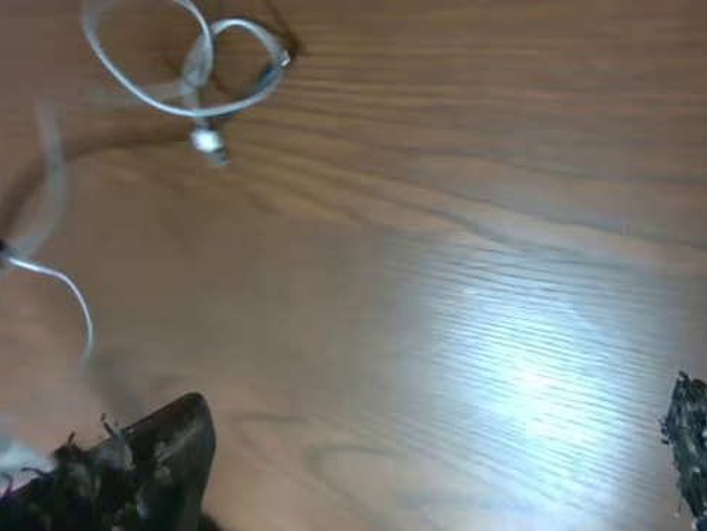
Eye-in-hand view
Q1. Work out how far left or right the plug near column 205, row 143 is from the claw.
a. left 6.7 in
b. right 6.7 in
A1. a

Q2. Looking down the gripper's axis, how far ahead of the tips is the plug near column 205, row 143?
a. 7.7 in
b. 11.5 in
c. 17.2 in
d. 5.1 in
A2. b

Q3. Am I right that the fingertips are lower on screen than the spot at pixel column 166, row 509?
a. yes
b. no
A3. b

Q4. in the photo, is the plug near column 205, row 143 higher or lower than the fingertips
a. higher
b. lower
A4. a

